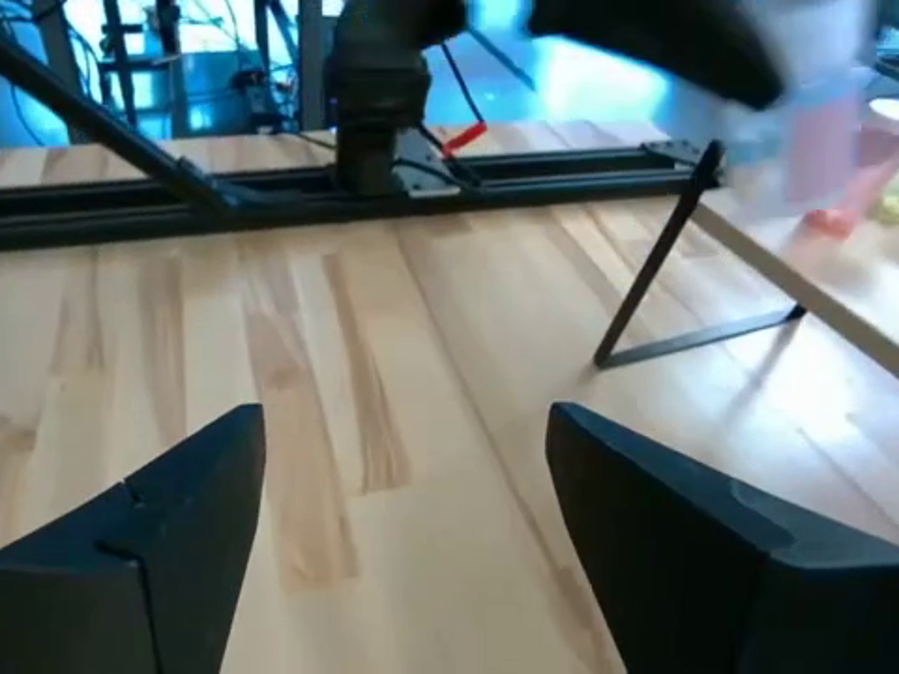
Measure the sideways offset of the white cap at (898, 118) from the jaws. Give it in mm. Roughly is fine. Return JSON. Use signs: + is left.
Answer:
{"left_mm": -266}
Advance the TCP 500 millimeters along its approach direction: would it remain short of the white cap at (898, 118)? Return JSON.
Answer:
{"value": false}
